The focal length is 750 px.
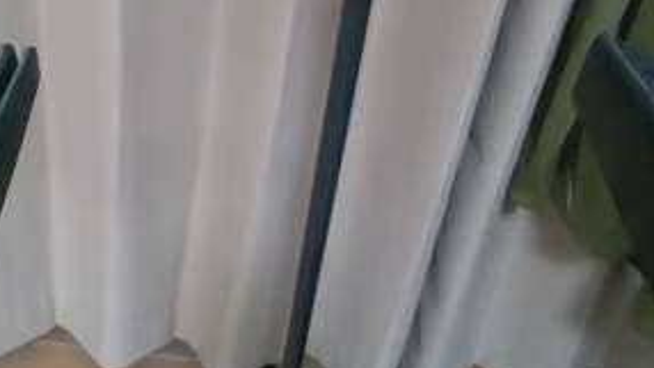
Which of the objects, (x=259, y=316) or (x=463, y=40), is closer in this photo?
(x=463, y=40)

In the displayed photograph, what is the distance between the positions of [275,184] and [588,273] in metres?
0.41

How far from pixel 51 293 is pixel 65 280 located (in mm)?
50

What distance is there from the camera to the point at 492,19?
74.4cm

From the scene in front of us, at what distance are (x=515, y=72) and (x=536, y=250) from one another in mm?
298

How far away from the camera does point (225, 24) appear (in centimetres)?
82.8

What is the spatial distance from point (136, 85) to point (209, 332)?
465mm

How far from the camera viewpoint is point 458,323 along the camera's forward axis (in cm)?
105.8

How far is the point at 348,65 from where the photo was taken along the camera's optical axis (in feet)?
2.02

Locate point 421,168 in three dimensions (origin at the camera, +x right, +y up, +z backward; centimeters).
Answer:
(10.5, 2.1, -88.2)

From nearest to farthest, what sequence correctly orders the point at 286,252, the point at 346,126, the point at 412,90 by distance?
the point at 346,126
the point at 412,90
the point at 286,252

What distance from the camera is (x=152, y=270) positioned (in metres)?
1.04

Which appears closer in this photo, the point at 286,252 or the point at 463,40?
the point at 463,40

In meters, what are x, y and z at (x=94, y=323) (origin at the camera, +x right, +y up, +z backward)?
(-0.344, -0.204, -1.096)

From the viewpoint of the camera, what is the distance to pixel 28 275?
3.488 feet

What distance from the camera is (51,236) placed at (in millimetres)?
1043

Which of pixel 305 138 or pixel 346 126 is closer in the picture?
pixel 346 126

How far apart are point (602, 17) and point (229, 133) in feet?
1.43

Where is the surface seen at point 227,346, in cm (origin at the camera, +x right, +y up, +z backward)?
(-15.2, -23.7, -112.6)

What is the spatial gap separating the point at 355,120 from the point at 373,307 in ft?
0.89

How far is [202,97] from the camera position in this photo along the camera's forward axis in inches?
35.02

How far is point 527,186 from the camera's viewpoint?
0.90m

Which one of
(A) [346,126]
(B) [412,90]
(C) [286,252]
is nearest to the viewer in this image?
(A) [346,126]
